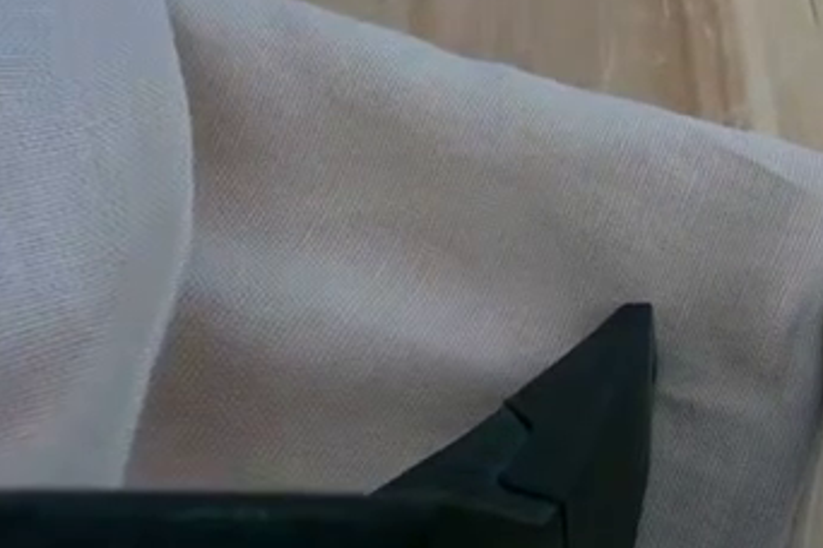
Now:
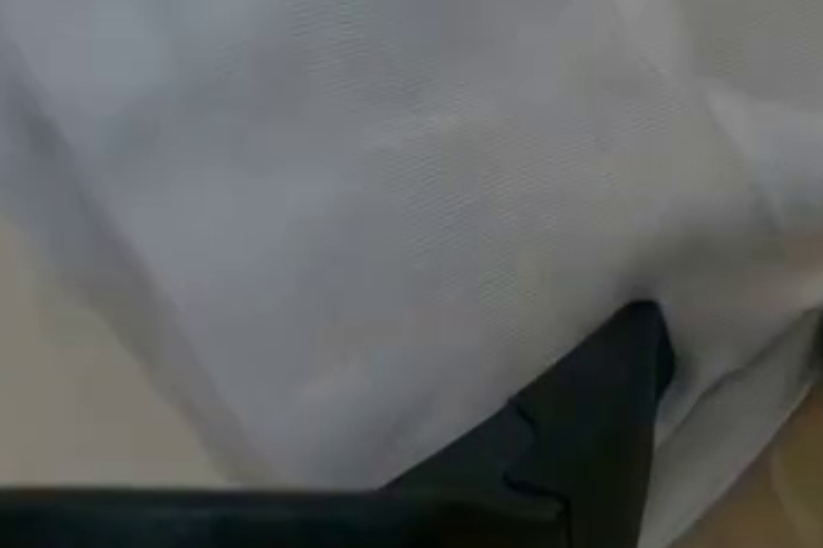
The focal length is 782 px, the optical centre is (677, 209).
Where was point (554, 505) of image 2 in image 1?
on the gripper
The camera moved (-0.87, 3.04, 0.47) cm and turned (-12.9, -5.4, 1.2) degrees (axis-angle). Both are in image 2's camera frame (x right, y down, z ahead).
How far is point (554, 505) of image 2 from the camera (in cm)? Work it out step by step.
Match in image 1: it moves with the camera, so can't triangulate
Depth by eye ≈ 5.5 cm
